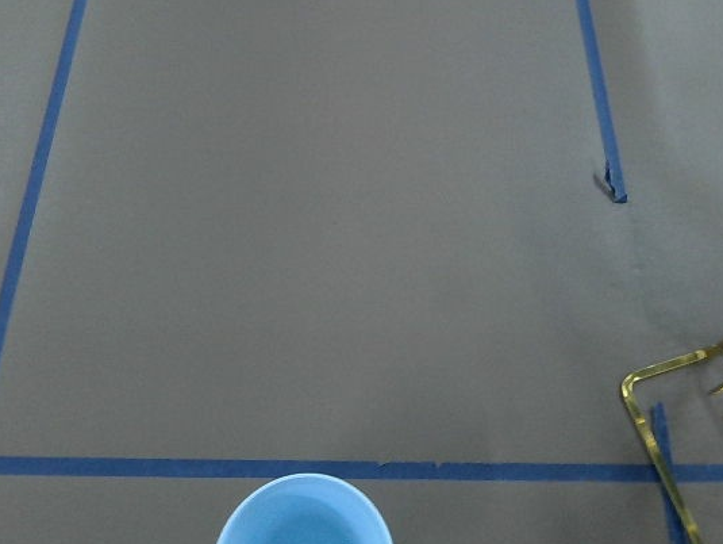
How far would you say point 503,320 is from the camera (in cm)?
39.8

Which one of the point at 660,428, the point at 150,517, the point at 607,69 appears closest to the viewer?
the point at 150,517

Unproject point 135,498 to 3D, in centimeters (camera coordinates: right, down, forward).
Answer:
(-12.6, 12.6, 34.8)

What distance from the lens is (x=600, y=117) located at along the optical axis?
462 mm

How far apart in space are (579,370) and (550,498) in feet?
0.256

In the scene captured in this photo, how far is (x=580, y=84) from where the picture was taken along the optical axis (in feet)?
1.549

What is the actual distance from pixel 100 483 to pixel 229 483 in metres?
0.072

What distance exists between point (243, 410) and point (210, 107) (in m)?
0.219

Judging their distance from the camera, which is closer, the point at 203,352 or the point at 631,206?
the point at 203,352

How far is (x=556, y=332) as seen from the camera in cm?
39.6

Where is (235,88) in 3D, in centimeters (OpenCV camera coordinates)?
(-9.2, -13.4, 45.5)

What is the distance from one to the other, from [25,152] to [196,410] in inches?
8.73

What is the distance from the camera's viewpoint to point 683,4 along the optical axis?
50.8 centimetres

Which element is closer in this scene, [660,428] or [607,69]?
[660,428]

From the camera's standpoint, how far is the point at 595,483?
36.5 cm

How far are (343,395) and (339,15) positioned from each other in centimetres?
29.4

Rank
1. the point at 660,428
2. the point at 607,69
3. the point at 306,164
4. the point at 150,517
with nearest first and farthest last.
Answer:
1. the point at 150,517
2. the point at 660,428
3. the point at 306,164
4. the point at 607,69

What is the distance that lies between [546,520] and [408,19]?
14.39 inches

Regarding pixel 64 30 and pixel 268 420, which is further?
pixel 64 30

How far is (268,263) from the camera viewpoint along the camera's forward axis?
1.331 ft

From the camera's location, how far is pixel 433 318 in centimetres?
39.7

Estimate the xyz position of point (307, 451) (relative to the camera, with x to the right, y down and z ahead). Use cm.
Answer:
(-3.1, 10.3, 36.4)

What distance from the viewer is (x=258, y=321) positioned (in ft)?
1.282
